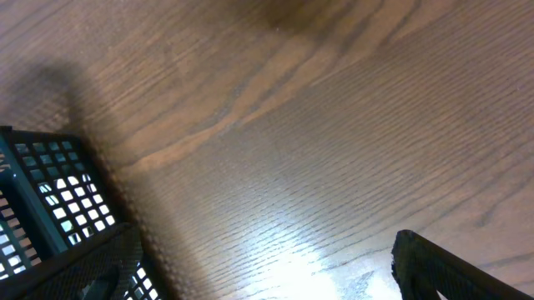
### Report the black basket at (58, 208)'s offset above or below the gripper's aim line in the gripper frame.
64 millimetres down

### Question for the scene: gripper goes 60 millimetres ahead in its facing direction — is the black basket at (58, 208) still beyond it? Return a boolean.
True

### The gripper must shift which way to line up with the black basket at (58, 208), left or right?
left

